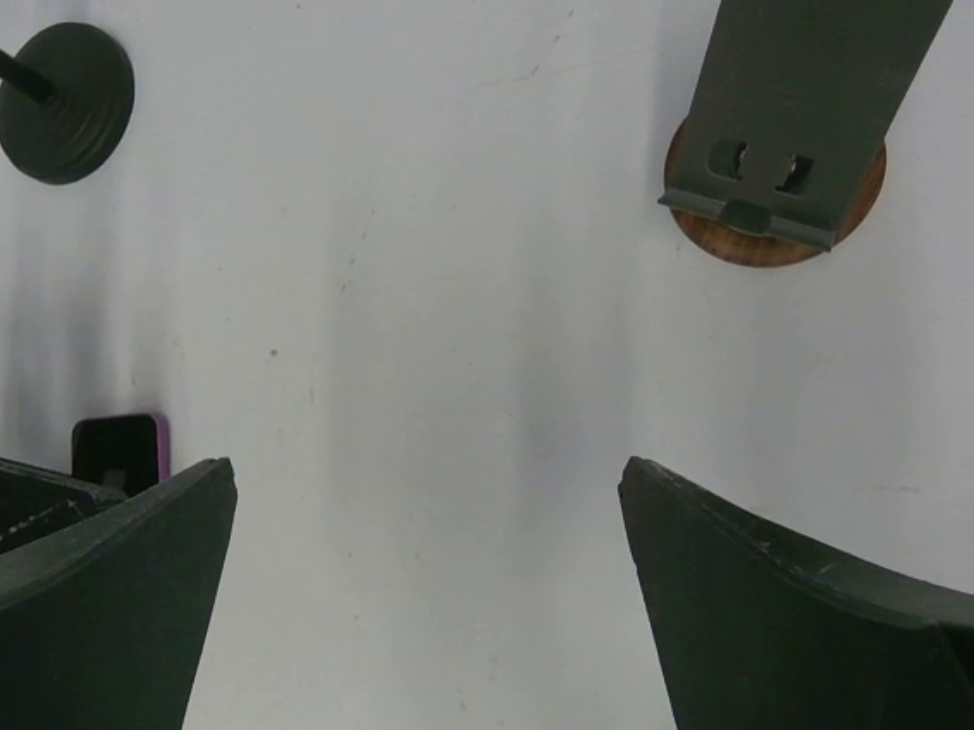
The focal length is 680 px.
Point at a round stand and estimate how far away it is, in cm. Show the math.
Location: (62, 138)
Endpoints: (29, 174), (103, 33)
Apparent span = √((103 − 29)² + (174 − 33)²) = 159 px
True span ≈ 10.7 cm
Distance = focal length × true span / apparent span = 680 × 10.7 / 159 = 45.8 cm
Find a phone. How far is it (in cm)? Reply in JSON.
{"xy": [123, 451], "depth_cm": 41.7}
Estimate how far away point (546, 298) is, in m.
0.34
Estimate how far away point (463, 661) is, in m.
0.34
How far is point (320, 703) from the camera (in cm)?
36.5
